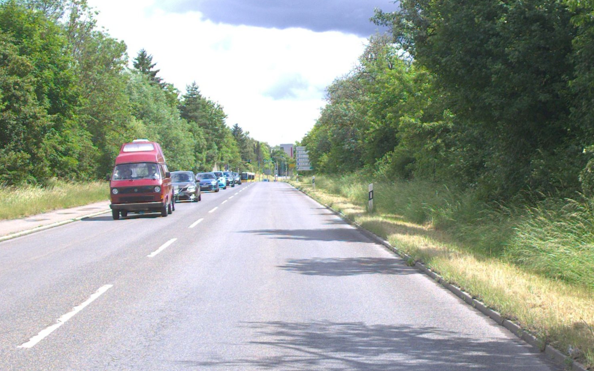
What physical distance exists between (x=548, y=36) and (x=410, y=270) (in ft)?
32.3

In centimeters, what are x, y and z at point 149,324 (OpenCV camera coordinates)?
(-143, 134, 1333)

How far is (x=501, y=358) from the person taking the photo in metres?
11.2

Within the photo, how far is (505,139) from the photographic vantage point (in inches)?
1535

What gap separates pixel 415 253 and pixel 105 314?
1034 centimetres

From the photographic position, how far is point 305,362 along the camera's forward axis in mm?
10799

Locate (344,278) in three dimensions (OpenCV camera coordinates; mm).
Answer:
(669, 1287, 19110)

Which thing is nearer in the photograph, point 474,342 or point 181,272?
point 474,342

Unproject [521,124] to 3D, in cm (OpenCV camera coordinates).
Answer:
(523, -142, 3195)

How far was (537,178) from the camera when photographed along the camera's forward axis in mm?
31061

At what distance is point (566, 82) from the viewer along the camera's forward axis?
1166 inches

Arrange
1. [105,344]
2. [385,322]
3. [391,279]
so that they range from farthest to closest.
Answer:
[391,279], [385,322], [105,344]

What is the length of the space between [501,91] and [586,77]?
2.22m

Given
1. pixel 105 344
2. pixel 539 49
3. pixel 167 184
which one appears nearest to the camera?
pixel 105 344

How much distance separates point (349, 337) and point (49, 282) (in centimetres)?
710

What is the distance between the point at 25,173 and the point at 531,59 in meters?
38.9

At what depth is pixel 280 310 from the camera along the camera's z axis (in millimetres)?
14658

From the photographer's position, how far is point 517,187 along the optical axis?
111 feet

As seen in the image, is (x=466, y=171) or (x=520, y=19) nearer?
(x=520, y=19)

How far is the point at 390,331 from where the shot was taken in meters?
13.0

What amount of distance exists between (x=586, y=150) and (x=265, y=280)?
1137 centimetres

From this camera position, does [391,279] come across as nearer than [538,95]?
Yes

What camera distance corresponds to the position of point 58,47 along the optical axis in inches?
2842
